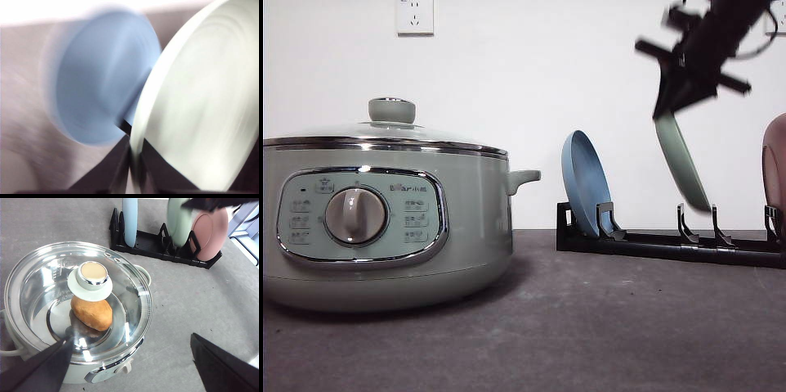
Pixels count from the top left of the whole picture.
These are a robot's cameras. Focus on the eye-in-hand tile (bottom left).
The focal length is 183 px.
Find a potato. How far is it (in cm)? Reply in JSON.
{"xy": [91, 313], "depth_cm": 34.5}
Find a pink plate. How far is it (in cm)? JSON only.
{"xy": [207, 234], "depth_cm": 63.8}
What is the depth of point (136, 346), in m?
0.310
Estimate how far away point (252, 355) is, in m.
0.564
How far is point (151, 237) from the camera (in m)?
0.729
